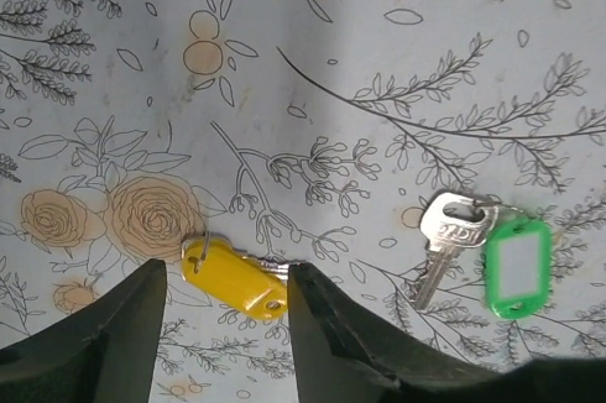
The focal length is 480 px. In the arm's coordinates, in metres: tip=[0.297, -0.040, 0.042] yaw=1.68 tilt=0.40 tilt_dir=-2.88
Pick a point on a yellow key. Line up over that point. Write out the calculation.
Yellow key: at (225, 275)
Going straight down, the gripper lands at: (231, 215)
Offset right in the picture ~ -0.003 m
Offset up in the picture ~ -0.024 m
Picture right, in the arm's axes = (cos(yaw), sin(yaw)) = (cos(1.68), sin(1.68)) = (-0.109, 0.994)
Picture up, in the arm's axes = (-sin(yaw), cos(yaw)) = (-0.994, -0.109)
Move = offset right * picture right + offset up * picture up = -0.003 * (-0.109, 0.994) + (-0.024) * (-0.994, -0.109) = (0.024, 0.000) m
New position = tip + move = (0.297, -0.040) + (0.024, 0.000) = (0.321, -0.040) m
Length of the move = sqrt(0.024**2 + 0.000**2) = 0.024 m
Lined up already (within 0.02 m)? 0.024 >= 0.02, so no
